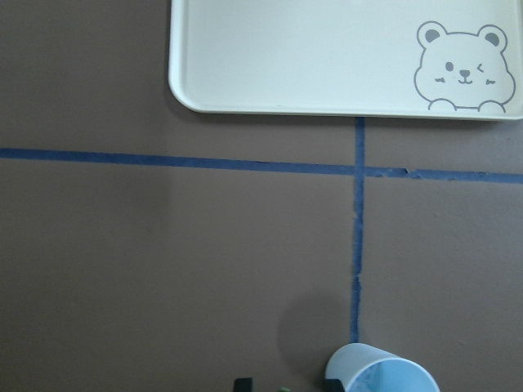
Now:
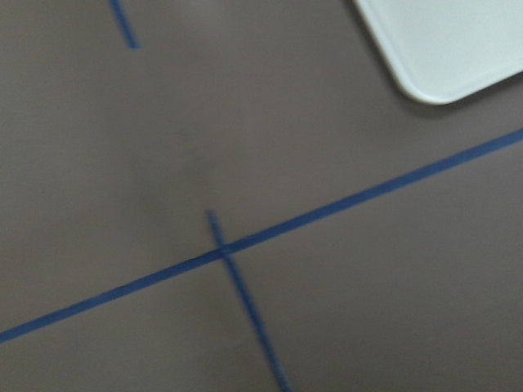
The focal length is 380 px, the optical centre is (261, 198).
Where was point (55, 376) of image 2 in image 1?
out of view
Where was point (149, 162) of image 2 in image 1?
out of view
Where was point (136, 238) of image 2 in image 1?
out of view
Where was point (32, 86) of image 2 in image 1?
out of view
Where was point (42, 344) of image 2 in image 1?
out of view
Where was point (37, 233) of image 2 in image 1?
out of view
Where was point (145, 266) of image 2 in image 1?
out of view
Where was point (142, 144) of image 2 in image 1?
out of view
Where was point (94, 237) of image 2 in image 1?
out of view
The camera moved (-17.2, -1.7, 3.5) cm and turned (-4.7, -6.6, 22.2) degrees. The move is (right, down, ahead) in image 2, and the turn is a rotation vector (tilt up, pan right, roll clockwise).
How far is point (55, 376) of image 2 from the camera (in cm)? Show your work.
In image 1: out of view, so can't triangulate
Depth ≈ 35.0 cm
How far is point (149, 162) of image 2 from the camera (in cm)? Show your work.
In image 1: out of view, so can't triangulate
Depth ≈ 34.9 cm
